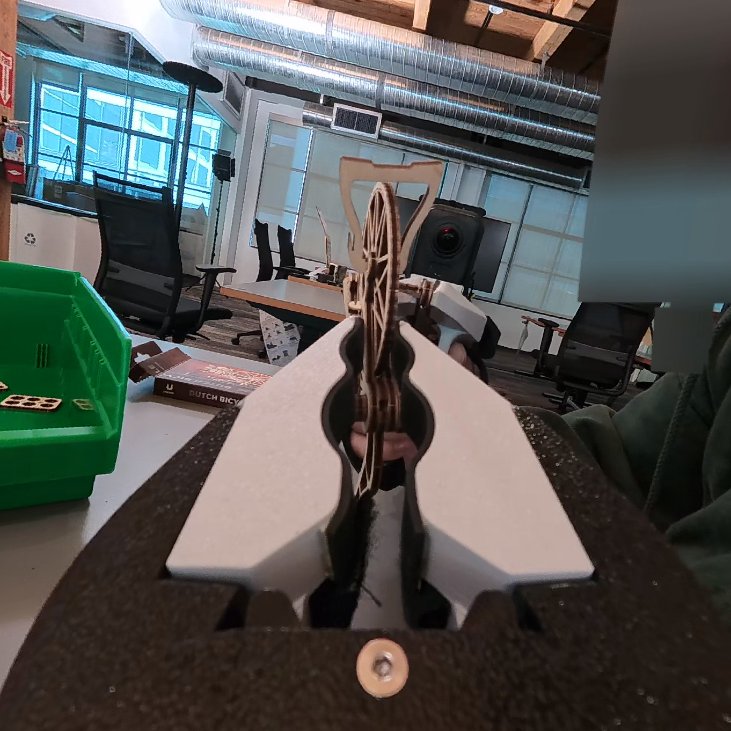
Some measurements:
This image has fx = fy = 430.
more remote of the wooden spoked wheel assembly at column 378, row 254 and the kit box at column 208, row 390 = the kit box
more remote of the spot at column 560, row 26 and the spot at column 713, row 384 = the spot at column 560, row 26
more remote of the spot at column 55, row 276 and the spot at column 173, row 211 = the spot at column 173, row 211
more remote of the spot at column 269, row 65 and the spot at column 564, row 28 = the spot at column 269, row 65
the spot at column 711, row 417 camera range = 29 cm
